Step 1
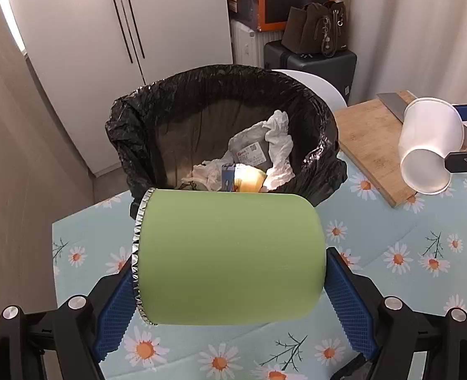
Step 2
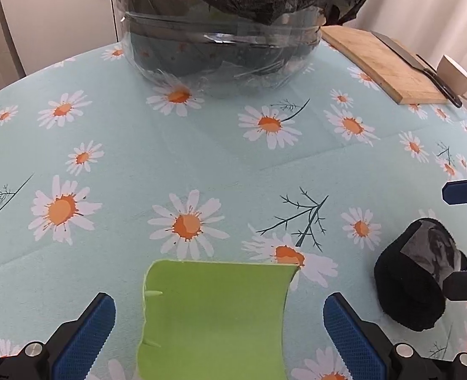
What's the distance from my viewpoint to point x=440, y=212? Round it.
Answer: Close to 23 centimetres.
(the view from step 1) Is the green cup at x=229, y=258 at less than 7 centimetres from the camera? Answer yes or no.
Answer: No
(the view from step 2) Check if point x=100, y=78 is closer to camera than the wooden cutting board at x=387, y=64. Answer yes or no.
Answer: Yes
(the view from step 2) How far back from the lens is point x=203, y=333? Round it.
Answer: It's 12 centimetres away.
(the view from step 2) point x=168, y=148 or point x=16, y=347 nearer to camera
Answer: It's point x=16, y=347.
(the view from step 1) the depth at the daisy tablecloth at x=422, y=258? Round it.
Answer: Somewhere near 33 centimetres.
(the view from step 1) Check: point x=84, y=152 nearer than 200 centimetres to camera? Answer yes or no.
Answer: Yes
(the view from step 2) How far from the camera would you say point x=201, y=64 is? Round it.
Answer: Maybe 22 centimetres.
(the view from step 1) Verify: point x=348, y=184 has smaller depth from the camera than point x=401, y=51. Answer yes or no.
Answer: Yes
